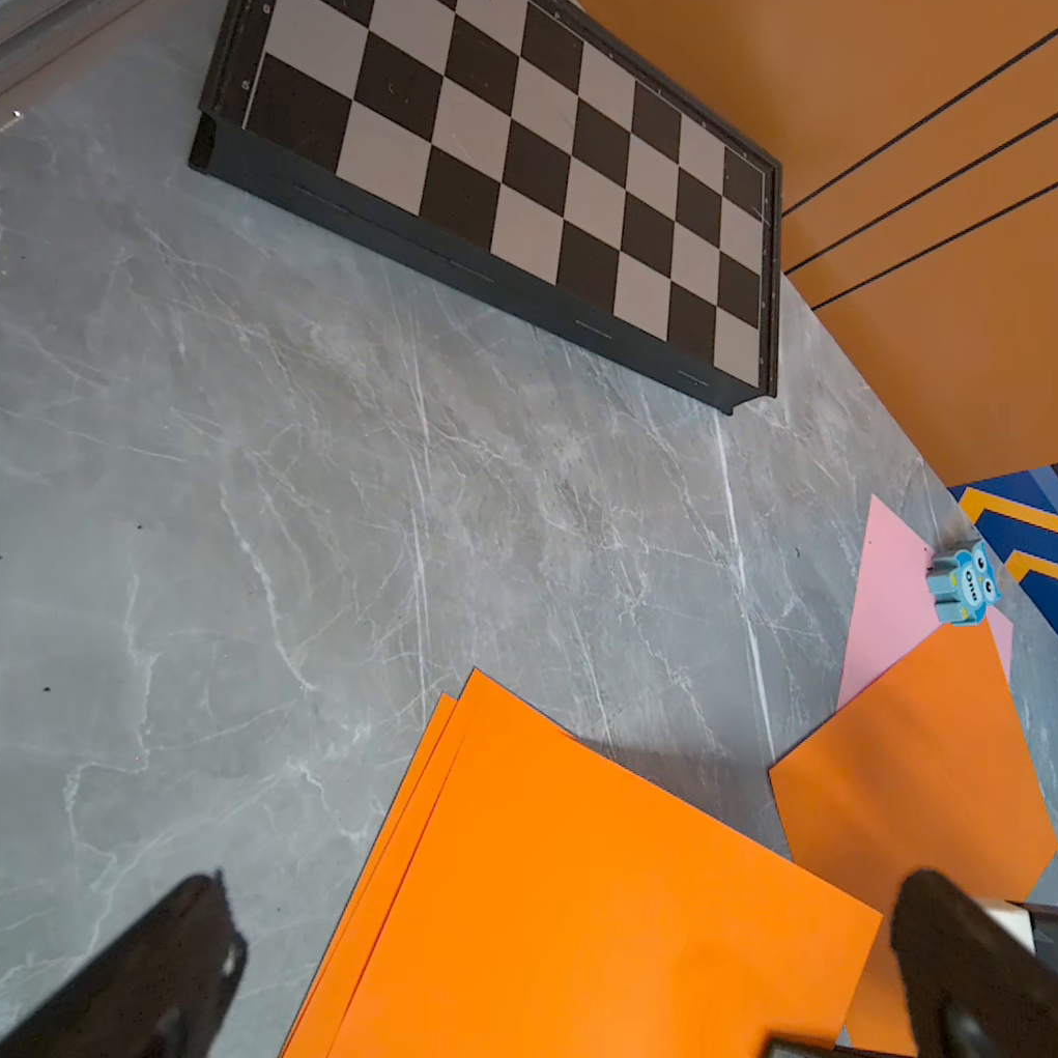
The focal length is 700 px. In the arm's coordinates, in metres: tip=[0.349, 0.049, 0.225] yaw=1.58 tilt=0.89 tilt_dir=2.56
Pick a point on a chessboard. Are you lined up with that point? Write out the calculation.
Chessboard: pixel (427, 106)
Going straight down, the gripper lands at: (255, 776)
Gap right in the picture ≈ 0.039 m
Gap up in the picture ≈ 0.268 m
Picture right, in the arm's axes = (cos(yaw), sin(yaw)) = (cos(1.58), sin(1.58)) = (-0.009, 1.000)
Picture up, in the arm's axes = (-sin(yaw), cos(yaw)) = (-1.000, -0.009)
Move = gap right × picture right + gap up × picture up = 0.039 × (-0.009, 1.000) + 0.268 × (-1.000, -0.009) = (-0.268, 0.037) m
New position = tip + move = (0.349, 0.049) + (-0.268, 0.037) = (0.081, 0.086) m
Length of the move = √((-0.268)² + 0.037²) = 0.271 m
Lined up (within 0.02 m)? 0.271 ≥ 0.02, so no
